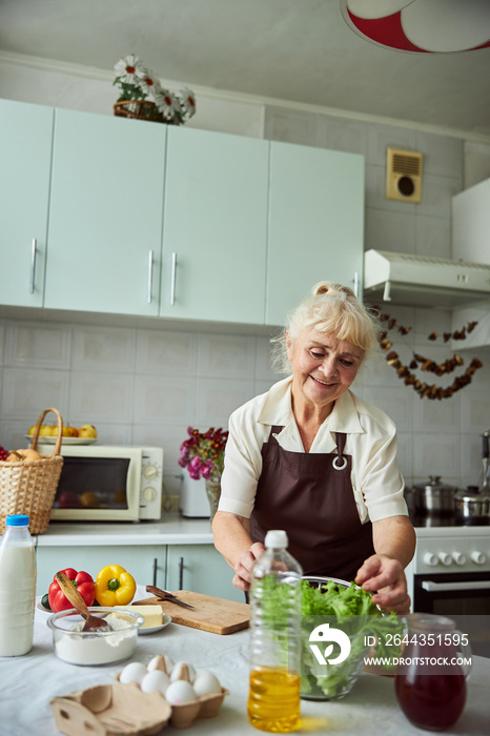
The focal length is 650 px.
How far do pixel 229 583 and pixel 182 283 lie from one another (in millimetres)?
1141

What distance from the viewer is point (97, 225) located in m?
2.45

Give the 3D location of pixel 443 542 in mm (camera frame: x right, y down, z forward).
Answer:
(741, 651, 2422)

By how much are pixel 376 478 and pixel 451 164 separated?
2.33m

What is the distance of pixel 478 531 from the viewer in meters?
2.47

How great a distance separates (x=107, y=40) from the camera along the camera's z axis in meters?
2.66

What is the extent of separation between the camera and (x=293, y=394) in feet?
5.71

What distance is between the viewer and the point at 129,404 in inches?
112

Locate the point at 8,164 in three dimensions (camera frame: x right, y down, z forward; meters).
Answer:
(-0.87, -0.75, 2.38)

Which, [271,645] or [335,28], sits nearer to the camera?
[271,645]

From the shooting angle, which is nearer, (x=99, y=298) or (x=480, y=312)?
(x=99, y=298)

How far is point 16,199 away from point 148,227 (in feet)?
1.61

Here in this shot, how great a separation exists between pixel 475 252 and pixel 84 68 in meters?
1.99

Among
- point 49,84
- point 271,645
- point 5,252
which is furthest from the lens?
point 49,84

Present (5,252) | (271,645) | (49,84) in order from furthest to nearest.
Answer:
(49,84)
(5,252)
(271,645)

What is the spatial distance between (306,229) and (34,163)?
1.09 m

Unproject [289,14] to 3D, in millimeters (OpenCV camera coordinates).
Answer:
(168, -1329, 2432)

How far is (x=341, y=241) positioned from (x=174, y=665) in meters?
2.08

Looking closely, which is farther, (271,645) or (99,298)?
(99,298)

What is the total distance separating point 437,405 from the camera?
127 inches

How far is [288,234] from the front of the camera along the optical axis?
2.66 metres

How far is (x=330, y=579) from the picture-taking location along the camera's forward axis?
1134mm

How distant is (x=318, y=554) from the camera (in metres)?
1.68
